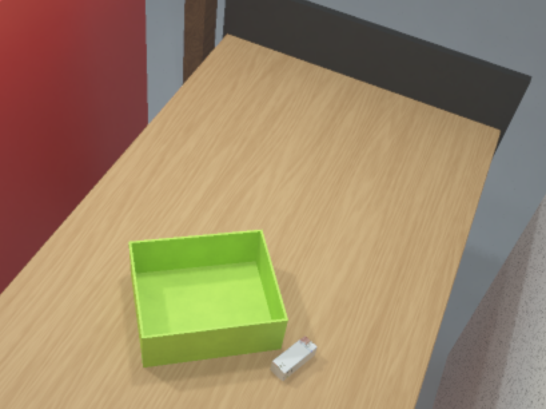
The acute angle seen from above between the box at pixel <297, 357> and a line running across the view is 44 deg.
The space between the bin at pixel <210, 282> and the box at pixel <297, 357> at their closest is 1.5 cm.
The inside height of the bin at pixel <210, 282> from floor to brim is 7.6 cm.
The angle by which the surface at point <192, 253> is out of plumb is 0 deg.
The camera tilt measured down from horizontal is 46 deg.
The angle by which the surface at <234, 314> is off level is 0 deg.
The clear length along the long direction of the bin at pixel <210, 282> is 20.4 cm.
